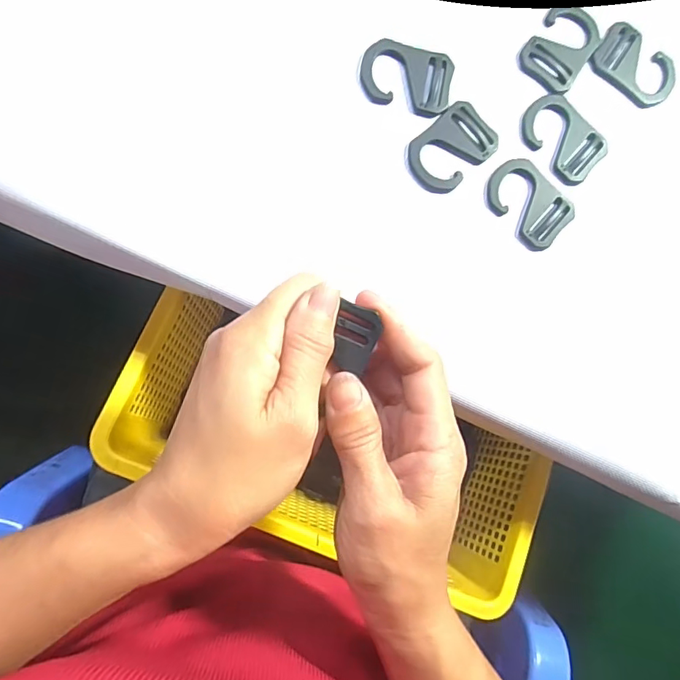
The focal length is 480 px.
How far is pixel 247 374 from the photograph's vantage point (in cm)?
17.4

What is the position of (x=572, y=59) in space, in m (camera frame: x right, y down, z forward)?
(0.133, -0.160, 0.272)

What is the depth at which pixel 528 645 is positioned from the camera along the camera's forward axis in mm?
397

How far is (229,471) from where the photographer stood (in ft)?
0.558

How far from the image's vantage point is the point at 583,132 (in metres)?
0.267

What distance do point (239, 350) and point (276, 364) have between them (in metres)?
0.015

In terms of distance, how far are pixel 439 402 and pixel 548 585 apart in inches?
63.19

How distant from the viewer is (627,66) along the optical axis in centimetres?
27.2

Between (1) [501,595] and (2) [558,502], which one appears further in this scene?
(2) [558,502]

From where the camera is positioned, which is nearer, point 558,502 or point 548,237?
point 548,237

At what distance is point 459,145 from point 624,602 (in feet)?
5.074

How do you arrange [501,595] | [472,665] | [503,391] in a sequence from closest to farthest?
1. [472,665]
2. [501,595]
3. [503,391]

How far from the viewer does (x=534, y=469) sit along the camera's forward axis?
13.75 inches

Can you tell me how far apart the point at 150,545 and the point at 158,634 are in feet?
0.277

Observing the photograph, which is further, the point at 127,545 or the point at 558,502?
the point at 558,502

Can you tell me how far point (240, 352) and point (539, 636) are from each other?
15.54 inches

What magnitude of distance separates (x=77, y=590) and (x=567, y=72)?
13.46 inches

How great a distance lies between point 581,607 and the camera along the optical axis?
1430 mm

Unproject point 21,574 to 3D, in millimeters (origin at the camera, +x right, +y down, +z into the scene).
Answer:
(-118, 87, 182)

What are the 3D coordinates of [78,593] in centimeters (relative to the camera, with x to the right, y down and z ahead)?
(-9.5, 9.3, 17.8)

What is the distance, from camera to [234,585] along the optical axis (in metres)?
0.272

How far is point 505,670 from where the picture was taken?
1.378 feet

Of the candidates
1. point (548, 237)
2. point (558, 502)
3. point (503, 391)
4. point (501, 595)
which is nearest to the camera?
point (548, 237)
